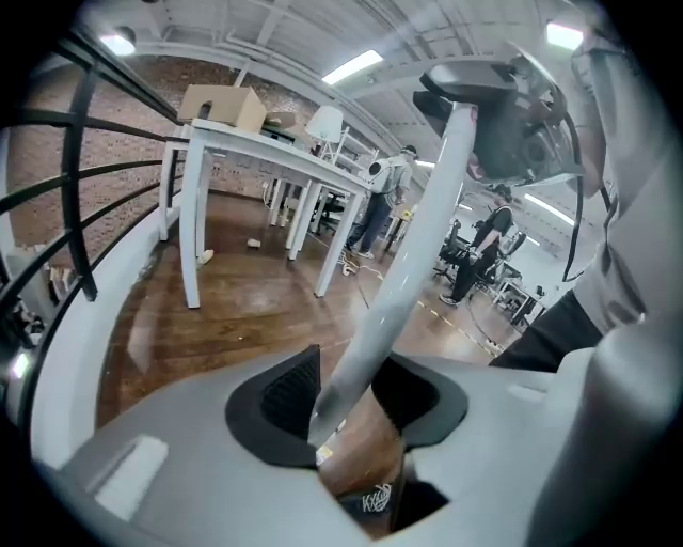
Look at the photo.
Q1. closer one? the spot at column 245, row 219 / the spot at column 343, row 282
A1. Should be the spot at column 343, row 282.

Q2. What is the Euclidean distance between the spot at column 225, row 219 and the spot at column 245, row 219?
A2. Approximately 0.9 ft.

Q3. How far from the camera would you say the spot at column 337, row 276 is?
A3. It's about 4.8 ft away.

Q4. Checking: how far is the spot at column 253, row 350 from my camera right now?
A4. The depth is 1.9 ft.

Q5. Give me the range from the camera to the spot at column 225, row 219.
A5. Somewhere near 5.3 ft.

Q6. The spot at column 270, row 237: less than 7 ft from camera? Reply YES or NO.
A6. YES.

